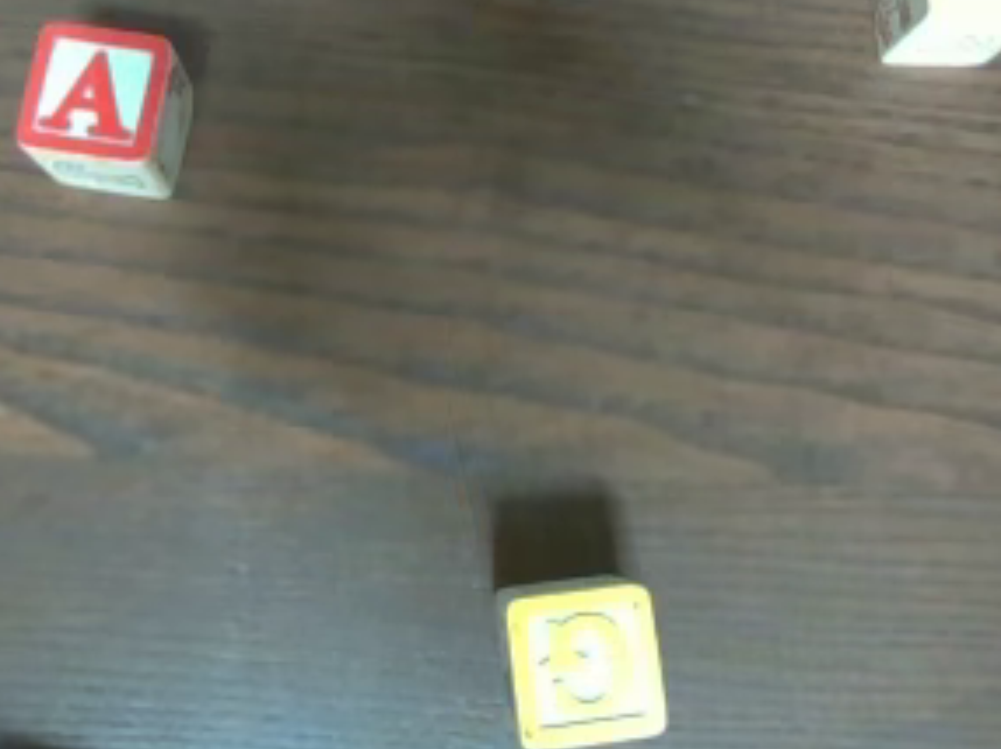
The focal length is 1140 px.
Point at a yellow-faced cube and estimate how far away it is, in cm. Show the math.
Pixel: (572, 624)
Edges: (572, 581), (594, 744)
Size in the image = sqrt((594 - 572)**2 + (744 - 581)**2) = 164 px
Physical size ~ 3.2 cm
Depth = focal length * physical size / size in the image = 1140 * 3.2 / 164 = 22.2 cm
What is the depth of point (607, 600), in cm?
23.4
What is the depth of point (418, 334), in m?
0.274
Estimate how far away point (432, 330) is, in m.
0.274
